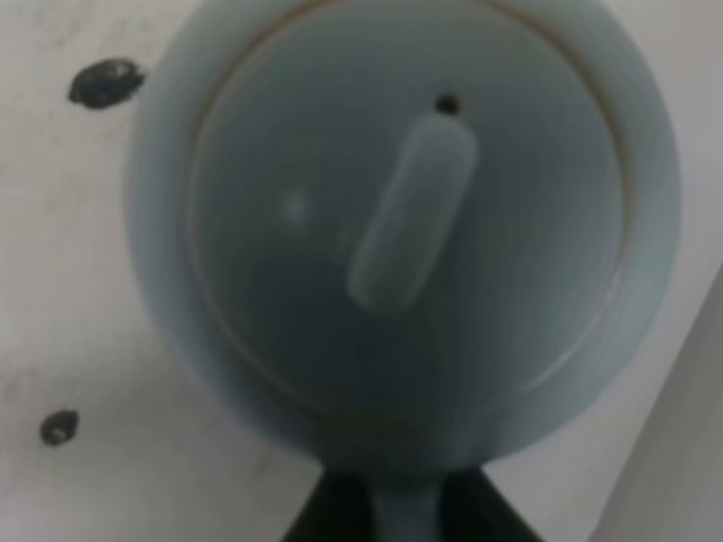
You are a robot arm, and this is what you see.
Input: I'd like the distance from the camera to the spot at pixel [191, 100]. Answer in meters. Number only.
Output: 0.165
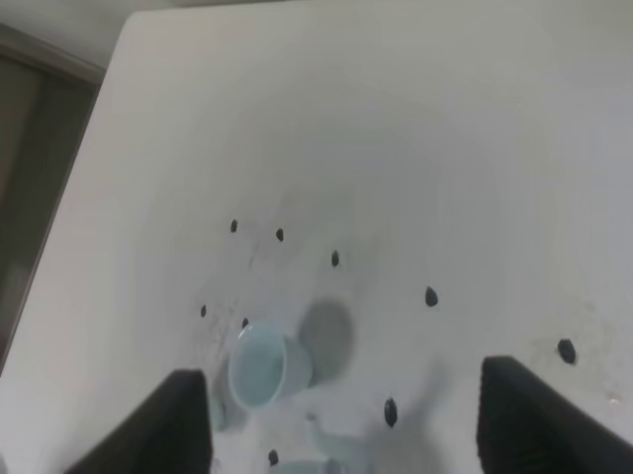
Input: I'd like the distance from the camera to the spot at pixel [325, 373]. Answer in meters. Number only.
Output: 0.395
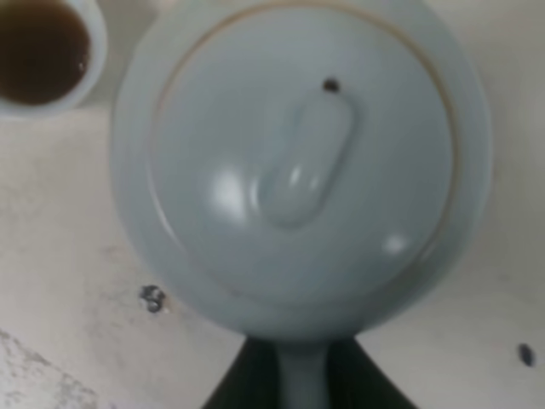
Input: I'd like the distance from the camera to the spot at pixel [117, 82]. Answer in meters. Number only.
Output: 0.225
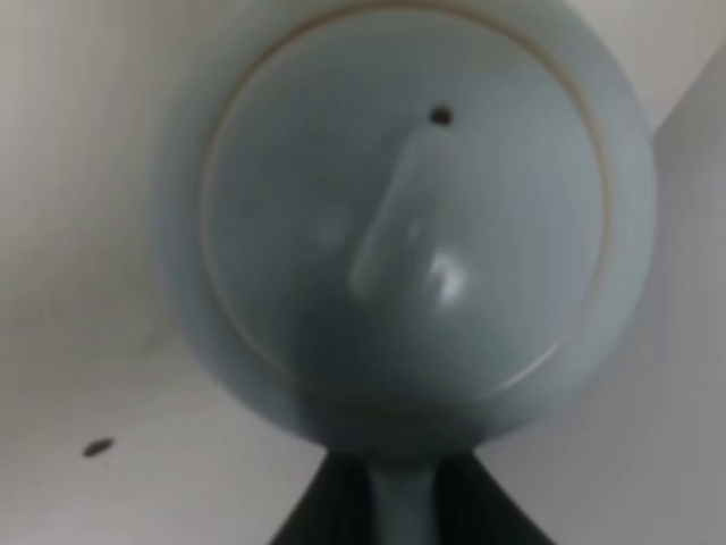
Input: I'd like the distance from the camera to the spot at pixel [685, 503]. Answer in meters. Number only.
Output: 0.333
